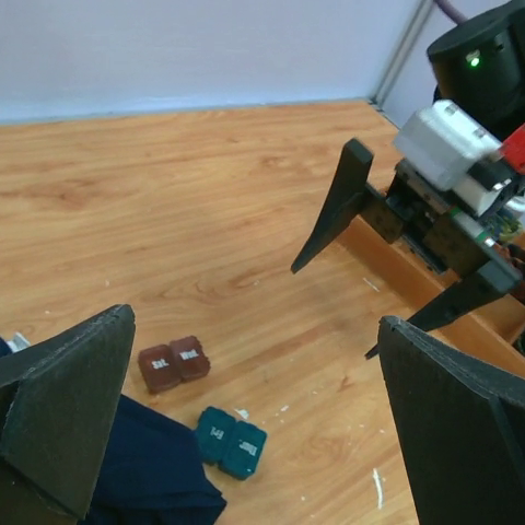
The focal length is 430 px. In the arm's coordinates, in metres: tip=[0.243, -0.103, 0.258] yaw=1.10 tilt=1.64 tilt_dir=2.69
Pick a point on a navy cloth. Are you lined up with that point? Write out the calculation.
Navy cloth: at (153, 481)
Spot straight below the gripper: (182, 486)
Error right in the picture ≈ -0.020 m
Error up in the picture ≈ 0.000 m
Picture right, in the arm's axes = (cos(yaw), sin(yaw)) = (cos(1.10), sin(1.10)) = (0.454, 0.891)
Picture up, in the arm's axes = (-sin(yaw), cos(yaw)) = (-0.891, 0.454)
Move = error right × picture right + error up × picture up = -0.020 × (0.454, 0.891) + 0.000 × (-0.891, 0.454) = (-0.009, -0.018) m
New position = tip + move = (0.243, -0.103) + (-0.009, -0.018) = (0.234, -0.121) m
Length of the move = √((-0.009)² + (-0.018)²) = 0.02012 m
Lined up (within 0.02 m)? 0.02012 ≥ 0.02, so no
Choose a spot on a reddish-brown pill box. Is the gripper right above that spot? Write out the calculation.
Reddish-brown pill box: at (155, 361)
Spot straight below the gripper: (182, 486)
Error right in the picture ≈ -0.035 m
Error up in the picture ≈ 0.109 m
Picture right, in the arm's axes = (cos(yaw), sin(yaw)) = (cos(1.10), sin(1.10)) = (0.454, 0.891)
Picture up, in the arm's axes = (-sin(yaw), cos(yaw)) = (-0.891, 0.454)
Move = error right × picture right + error up × picture up = -0.035 × (0.454, 0.891) + 0.109 × (-0.891, 0.454) = (-0.113, 0.018) m
New position = tip + move = (0.243, -0.103) + (-0.113, 0.018) = (0.130, -0.085) m
Length of the move = √((-0.113)² + 0.018²) = 0.114 m
Lined up (within 0.02 m)? 0.114 ≥ 0.02, so no
